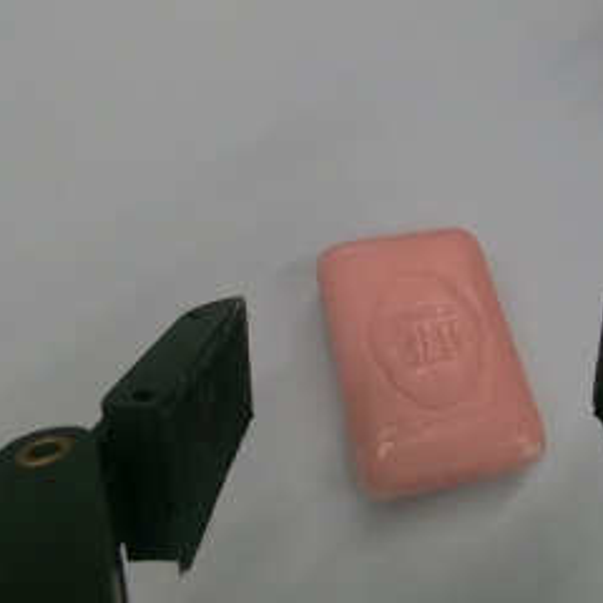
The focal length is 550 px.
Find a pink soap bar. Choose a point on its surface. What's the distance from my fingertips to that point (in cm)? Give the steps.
Where the fingertips would meet: pixel (413, 338), depth ≈ 11.4 cm
Pink soap bar: pixel (445, 430), depth ≈ 14.3 cm
Ahead = object depth - fingertip depth = 14.3 - 11.4 = 2.9 cm
Right of the fingertips ≈ 1.1 cm
Down from the fingertips ≈ 2.6 cm
Distance = sqrt(ahead^2 + right^2 + down^2) = sqrt(2.9^2 + 1.1^2 + 2.6^2) = 4.0 cm
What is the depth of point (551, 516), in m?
0.16
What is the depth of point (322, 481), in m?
0.16
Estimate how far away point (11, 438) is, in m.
0.16
